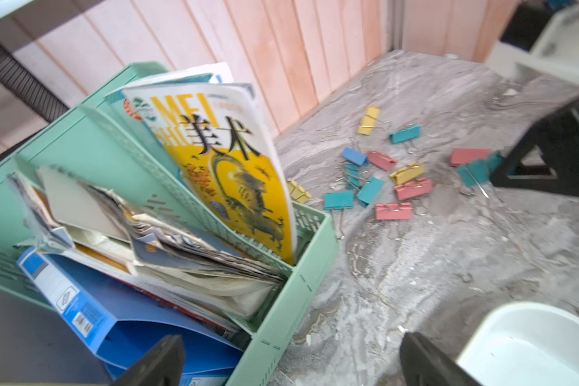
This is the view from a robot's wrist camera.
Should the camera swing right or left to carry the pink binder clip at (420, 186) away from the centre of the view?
left
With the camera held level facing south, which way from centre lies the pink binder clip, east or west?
west
